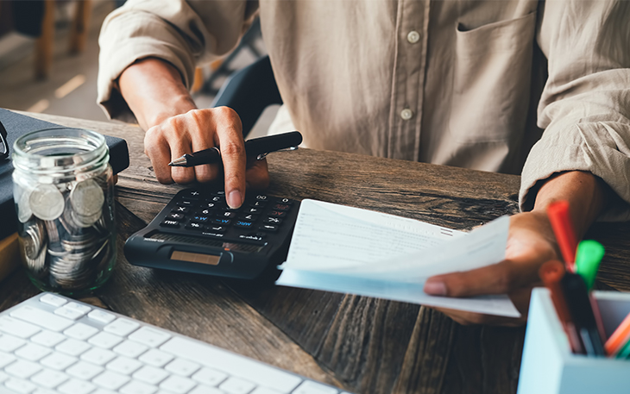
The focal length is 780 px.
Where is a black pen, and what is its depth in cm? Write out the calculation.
Location: (249, 148)
Edge pixels: (168, 164), (301, 138)
Apparent size = √((301 − 168)² + (164 − 138)²) = 136 px
Real size ≈ 14.5 cm
Distance from the camera = focal length × real size / apparent size = 780 × 14.5 / 136 = 83.2 cm
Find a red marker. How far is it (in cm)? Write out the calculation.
Location: (559, 301)
Edge pixels: (547, 261), (580, 353)
Apparent size = √((580 − 547)² + (353 − 261)²) = 98 px
Real size ≈ 5.9 cm
Distance from the camera = focal length × real size / apparent size = 780 × 5.9 / 98 = 47.0 cm
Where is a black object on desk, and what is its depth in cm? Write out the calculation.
Location: (216, 234)
Edge pixels: (126, 243), (293, 226)
Apparent size = √((293 − 126)² + (243 − 226)²) = 168 px
Real size ≈ 14.9 cm
Distance from the camera = focal length × real size / apparent size = 780 × 14.9 / 168 = 69.2 cm
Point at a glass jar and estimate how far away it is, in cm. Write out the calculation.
Location: (64, 209)
Edge pixels: (57, 128), (72, 295)
Apparent size = √((72 − 57)² + (295 − 128)²) = 168 px
Real size ≈ 13.5 cm
Distance from the camera = focal length × real size / apparent size = 780 × 13.5 / 168 = 62.7 cm
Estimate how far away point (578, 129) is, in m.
0.805
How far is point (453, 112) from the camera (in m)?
1.112
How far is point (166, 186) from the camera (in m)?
0.836
